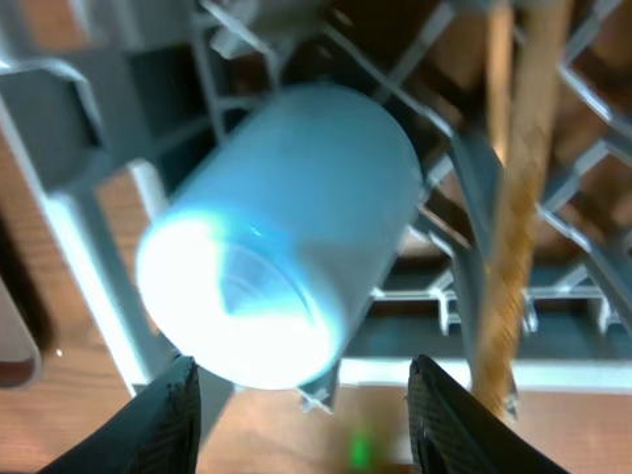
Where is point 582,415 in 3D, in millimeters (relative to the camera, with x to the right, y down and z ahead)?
(149, 99, 239)

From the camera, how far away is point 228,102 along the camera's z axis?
17.2 centimetres

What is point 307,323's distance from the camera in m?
0.099

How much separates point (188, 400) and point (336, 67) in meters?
0.129

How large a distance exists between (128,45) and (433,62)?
0.360 ft

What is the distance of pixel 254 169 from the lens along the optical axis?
10.7cm

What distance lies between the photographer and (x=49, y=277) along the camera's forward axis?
0.859 ft

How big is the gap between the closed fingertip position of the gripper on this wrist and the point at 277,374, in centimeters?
1.8

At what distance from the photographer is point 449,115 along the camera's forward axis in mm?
172

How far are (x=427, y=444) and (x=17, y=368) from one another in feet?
1.086

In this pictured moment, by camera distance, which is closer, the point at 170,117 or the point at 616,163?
the point at 170,117

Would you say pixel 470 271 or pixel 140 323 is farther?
pixel 470 271

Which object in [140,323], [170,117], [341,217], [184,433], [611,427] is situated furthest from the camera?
[611,427]

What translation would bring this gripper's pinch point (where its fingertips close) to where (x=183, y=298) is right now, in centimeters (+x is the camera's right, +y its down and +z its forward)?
(-3.1, -1.9, 1.0)

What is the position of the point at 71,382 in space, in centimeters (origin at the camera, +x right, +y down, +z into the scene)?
(-18.0, 10.7, 31.0)

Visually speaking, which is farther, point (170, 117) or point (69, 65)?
point (170, 117)

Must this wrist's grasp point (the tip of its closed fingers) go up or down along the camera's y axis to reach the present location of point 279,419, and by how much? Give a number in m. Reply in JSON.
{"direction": "down", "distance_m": 0.089}

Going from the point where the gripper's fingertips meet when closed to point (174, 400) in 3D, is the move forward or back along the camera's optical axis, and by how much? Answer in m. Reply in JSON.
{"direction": "back", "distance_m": 0.019}

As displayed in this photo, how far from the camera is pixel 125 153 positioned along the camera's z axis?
0.124 metres

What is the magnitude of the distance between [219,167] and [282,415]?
0.221 meters

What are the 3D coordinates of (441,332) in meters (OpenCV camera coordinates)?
(0.061, 0.046, 0.209)

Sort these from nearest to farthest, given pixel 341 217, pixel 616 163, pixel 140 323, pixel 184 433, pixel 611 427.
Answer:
pixel 184 433 < pixel 341 217 < pixel 140 323 < pixel 616 163 < pixel 611 427

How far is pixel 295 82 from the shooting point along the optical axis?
0.167 meters

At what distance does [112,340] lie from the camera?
0.126 m

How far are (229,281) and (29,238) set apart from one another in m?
0.214

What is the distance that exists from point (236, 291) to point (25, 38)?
7.3 centimetres

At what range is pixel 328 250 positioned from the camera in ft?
0.318
